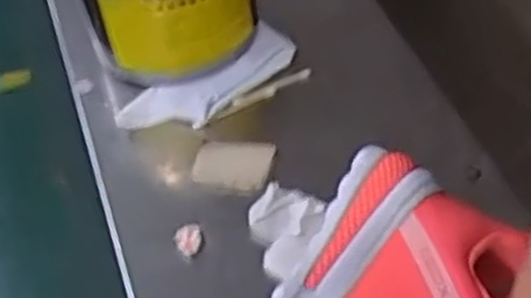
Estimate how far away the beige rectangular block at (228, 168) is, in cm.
61.3
